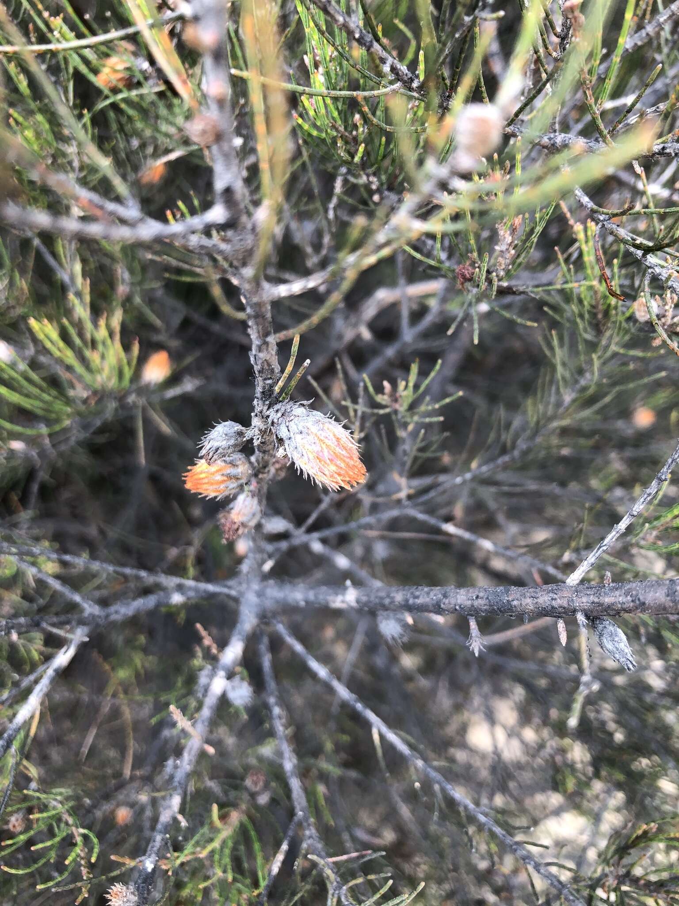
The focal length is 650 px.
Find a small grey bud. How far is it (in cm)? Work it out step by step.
Pixel: (613, 642)
Edges: (594, 617), (634, 669)
Apparent size = √((634 - 594)² + (669 - 617)²) = 66 px
Actual size ≈ 1.3 cm
Distance from the camera = focal length · actual size / apparent size = 650 · 1.3 / 66 = 12.8 cm
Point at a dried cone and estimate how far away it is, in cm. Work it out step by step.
Pixel: (318, 445)
Edges: (273, 406), (360, 483)
Apparent size = √((360 - 273)² + (483 - 406)²) = 116 px
Actual size ≈ 2.5 cm
Distance from the camera = focal length · actual size / apparent size = 650 · 2.5 / 116 = 14.0 cm
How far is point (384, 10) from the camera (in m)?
0.19
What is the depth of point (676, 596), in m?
0.12
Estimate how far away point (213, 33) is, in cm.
8.9
